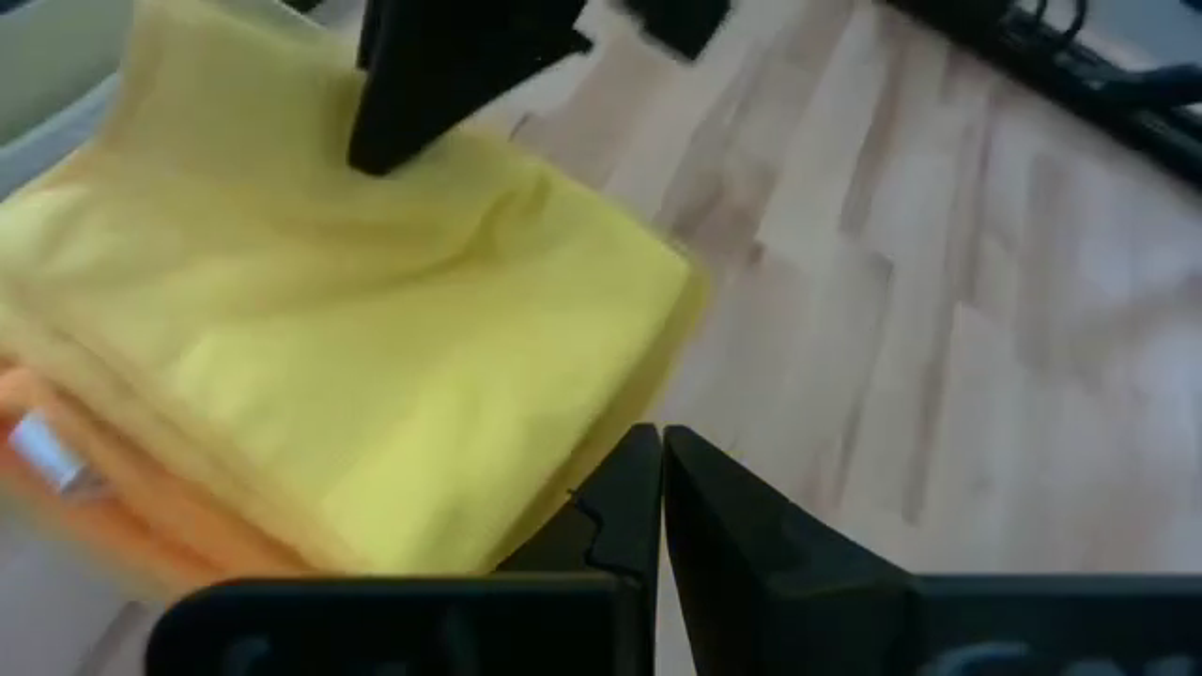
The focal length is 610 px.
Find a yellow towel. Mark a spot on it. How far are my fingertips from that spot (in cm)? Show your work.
Where the fingertips would meet: at (662, 450), depth ≈ 11.0 cm
Yellow towel: at (372, 348), depth ≈ 17.8 cm
Forward = object depth − fingertip depth = 17.8 − 11.0 = 6.8 cm
Right of the fingertips ≈ -7.9 cm
Down from the fingertips ≈ -1.8 cm
Straight-line distance = √(forward² + right² + down²) = √(6.8² + (-7.9)² + (-1.8)²) = 10.6 cm
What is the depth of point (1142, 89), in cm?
48.4
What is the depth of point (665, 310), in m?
0.19
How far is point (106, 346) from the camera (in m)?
0.16
